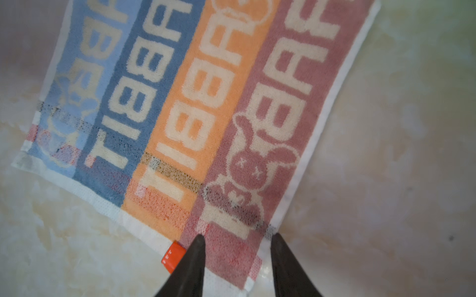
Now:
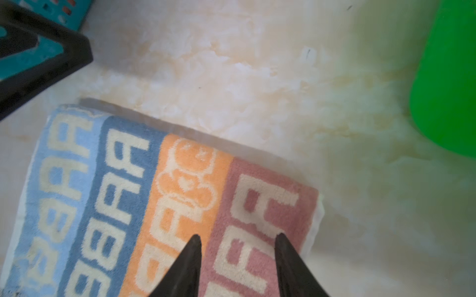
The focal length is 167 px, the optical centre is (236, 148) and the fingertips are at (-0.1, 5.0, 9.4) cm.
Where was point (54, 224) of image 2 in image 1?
[97, 46]
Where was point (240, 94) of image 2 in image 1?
out of view
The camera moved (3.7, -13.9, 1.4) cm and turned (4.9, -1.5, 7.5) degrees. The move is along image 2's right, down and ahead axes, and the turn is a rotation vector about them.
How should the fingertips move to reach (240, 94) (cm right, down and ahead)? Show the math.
Same point in image 1: out of view, so can't triangulate
Estimated depth ≈ 15.0 cm
Right of the camera ≈ 0.4 cm
Down from the camera ≈ -4.5 cm
From the fingertips = (right, down, depth) − fingertips = (0.4, -4.5, 15.0) − (-0.1, 5.0, 9.4) = (0.5, -9.5, 5.6) cm
Between the fingers? no
